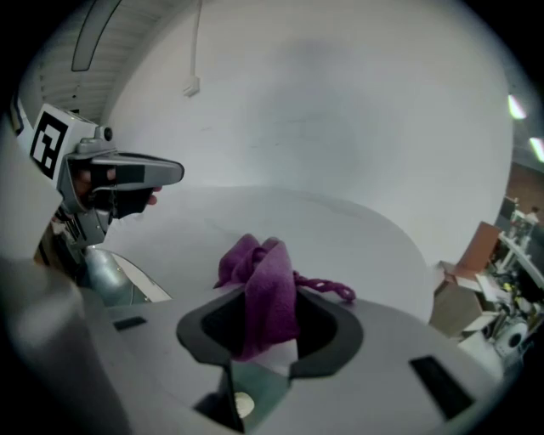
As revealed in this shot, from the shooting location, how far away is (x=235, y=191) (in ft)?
1.764

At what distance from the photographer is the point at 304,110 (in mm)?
388

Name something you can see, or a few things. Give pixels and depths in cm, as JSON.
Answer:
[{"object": "purple cloth", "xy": [265, 285], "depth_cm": 8.5}]

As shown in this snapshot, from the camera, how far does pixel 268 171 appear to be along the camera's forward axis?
539mm

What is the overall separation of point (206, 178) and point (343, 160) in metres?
0.682

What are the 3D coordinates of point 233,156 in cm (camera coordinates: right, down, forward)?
(-19.0, -29.1, 55.6)

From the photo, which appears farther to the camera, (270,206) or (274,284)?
(270,206)

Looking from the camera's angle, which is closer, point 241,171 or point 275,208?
point 275,208

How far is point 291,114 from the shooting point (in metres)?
0.407

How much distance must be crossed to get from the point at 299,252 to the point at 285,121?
0.487m

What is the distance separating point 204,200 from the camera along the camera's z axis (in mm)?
464

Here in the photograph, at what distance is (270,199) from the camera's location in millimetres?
425

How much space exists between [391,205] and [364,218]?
1.049ft

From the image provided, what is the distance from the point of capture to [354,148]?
0.394 meters

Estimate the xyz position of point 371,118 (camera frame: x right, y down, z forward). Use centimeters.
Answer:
(34.9, -36.0, 32.4)

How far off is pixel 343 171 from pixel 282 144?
0.262 m

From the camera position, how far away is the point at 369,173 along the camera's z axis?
41.4cm

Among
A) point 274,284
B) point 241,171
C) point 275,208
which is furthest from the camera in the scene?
point 241,171
